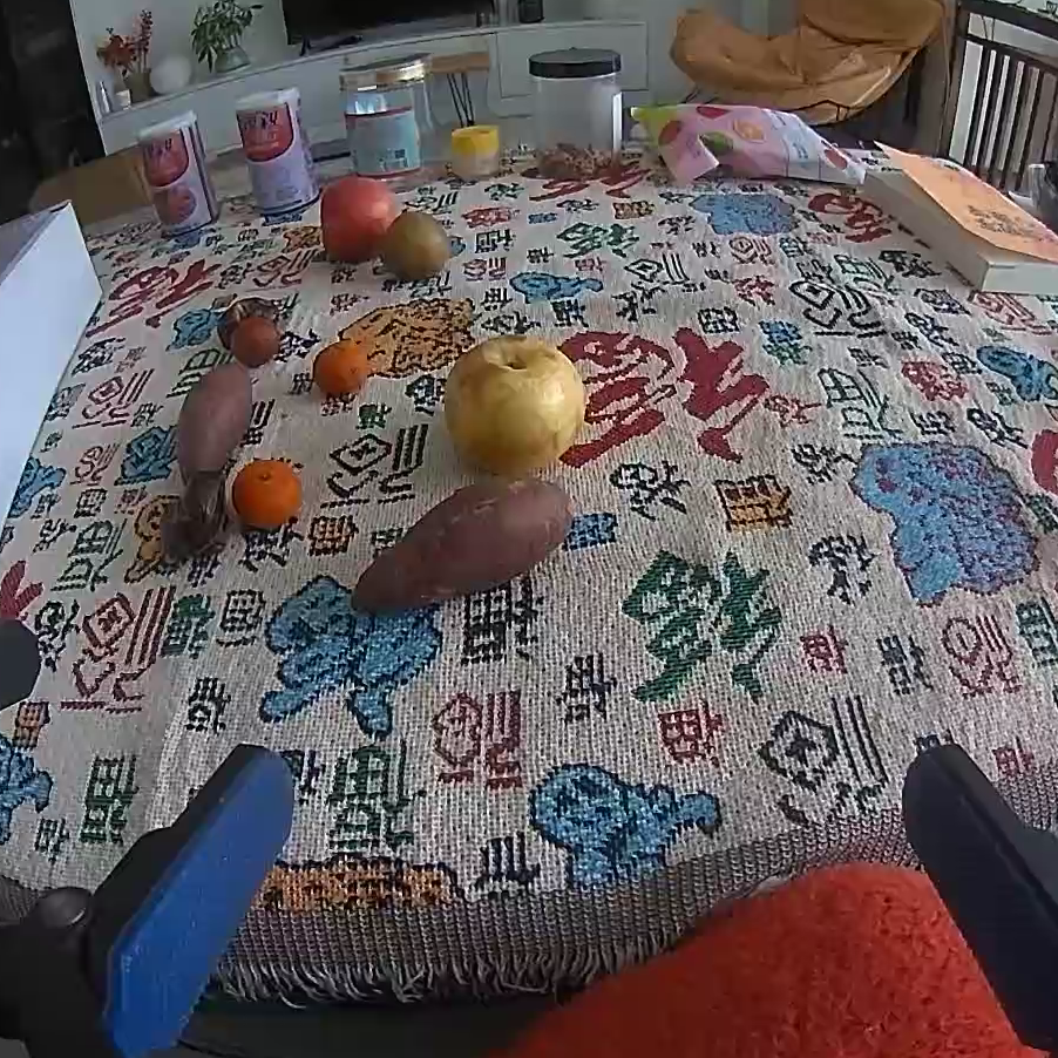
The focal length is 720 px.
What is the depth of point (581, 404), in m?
0.323
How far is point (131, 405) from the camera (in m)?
0.397
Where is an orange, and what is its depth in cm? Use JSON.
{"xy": [266, 494], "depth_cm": 30.3}
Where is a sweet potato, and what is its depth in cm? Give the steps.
Position in the image: (488, 531)
Opposite edges: (353, 593), (567, 496)
Size in the image = sqrt((567 - 353)^2 + (593 - 496)^2) = 235 px
Actual size ≈ 9.1 cm
Depth = focal length * actual size / size in the image = 720 * 9.1 / 235 = 27.9 cm
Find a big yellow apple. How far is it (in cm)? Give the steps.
Position in the image: (514, 393)
Opposite edges: (445, 407), (584, 407)
Size in the image = 584 - 445 = 139 px
Actual size ≈ 6.2 cm
Depth = focal length * actual size / size in the image = 720 * 6.2 / 139 = 32.1 cm
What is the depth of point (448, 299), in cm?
45.6
